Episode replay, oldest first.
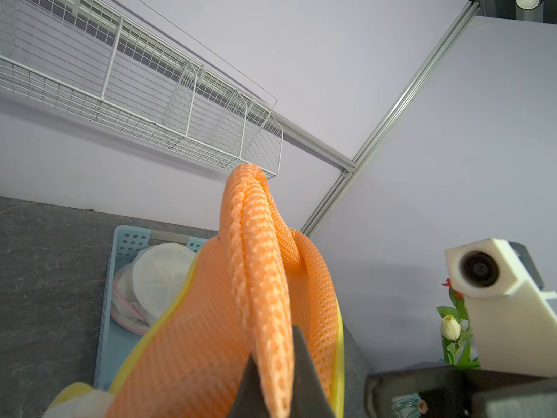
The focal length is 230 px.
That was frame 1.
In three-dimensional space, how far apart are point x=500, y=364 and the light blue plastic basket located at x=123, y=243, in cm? I'd say 53.9 cm.
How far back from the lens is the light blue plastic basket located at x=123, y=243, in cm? Around 45.8 cm.
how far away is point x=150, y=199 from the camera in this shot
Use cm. It's about 60.2 cm away.
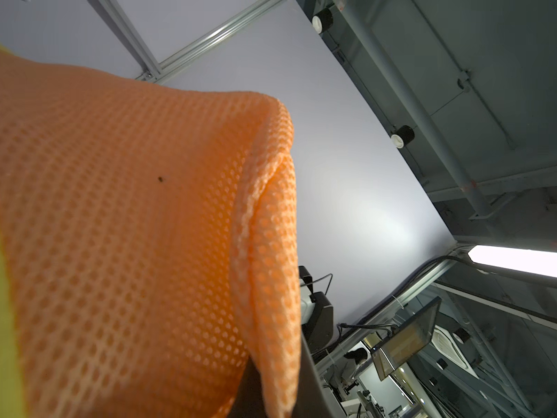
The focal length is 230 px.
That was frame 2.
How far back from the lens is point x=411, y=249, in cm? Point x=411, y=249 sits about 80.3 cm away.
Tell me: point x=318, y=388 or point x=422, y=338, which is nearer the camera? That's point x=318, y=388.
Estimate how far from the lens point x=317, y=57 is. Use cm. Around 81.5 cm.
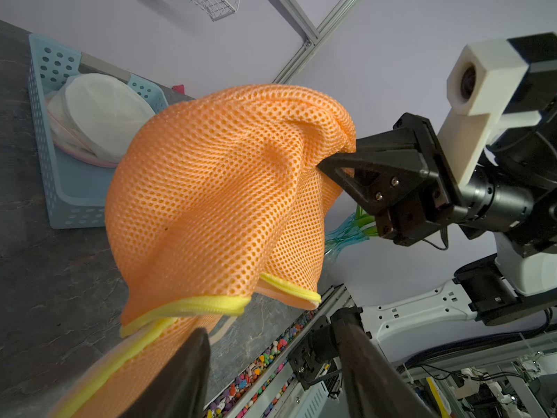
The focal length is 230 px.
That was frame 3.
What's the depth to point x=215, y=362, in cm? I'd say 38.2 cm.
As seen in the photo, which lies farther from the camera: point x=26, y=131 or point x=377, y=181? My answer is point x=26, y=131.
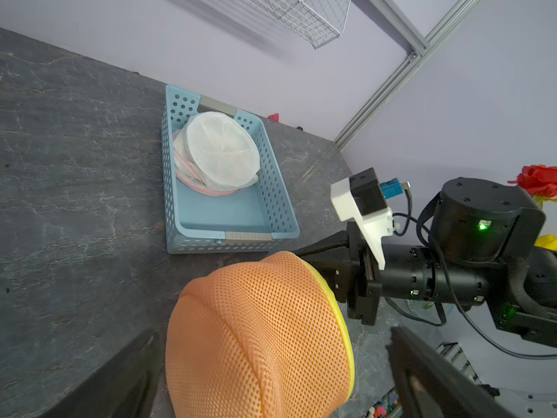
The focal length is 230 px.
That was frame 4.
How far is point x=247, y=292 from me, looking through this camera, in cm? I'd estimate 19.5 cm.
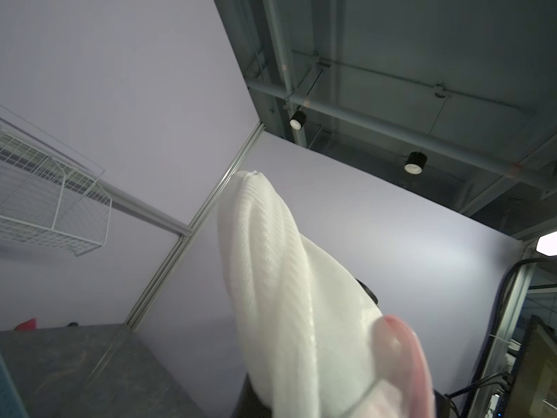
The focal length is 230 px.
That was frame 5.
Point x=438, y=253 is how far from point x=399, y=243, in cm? Just about 11.8 cm.
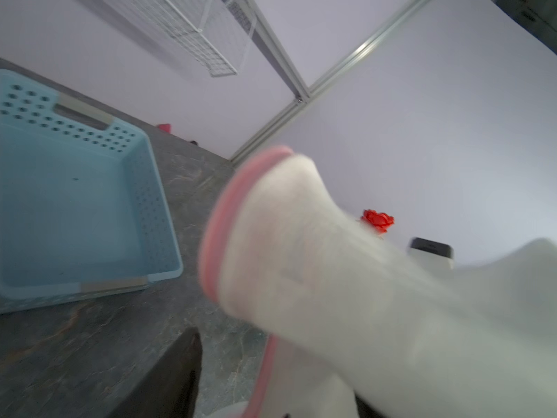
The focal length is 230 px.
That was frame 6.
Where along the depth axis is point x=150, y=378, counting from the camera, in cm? Estimated at 6.6 cm.
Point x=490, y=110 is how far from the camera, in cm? 64.4 cm or so.
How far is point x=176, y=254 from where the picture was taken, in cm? Depth: 38.6 cm.
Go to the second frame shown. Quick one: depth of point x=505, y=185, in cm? Somewhere near 227.9 cm.
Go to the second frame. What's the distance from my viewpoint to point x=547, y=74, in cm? Close to 200.9 cm.
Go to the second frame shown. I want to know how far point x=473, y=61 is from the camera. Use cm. Around 243.9 cm.
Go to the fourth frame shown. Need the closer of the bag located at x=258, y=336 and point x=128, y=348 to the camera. Point x=128, y=348 is in front.
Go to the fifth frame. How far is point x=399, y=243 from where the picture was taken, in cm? Around 79.8 cm.
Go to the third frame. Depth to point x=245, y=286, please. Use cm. I'd say 11.0 cm.
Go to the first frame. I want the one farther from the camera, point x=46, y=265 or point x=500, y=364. Point x=46, y=265 is further away.
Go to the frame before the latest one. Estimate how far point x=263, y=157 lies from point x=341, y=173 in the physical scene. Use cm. About 33.8 cm, straight-line.
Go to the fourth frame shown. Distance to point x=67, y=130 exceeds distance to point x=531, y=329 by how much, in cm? It's 15.4 cm deeper.
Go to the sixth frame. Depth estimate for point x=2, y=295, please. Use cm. Its depth is about 20.3 cm.
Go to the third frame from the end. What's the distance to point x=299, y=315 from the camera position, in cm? Its depth is about 18.5 cm.
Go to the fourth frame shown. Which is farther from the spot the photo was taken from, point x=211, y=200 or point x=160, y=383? Point x=211, y=200, it's more distant.
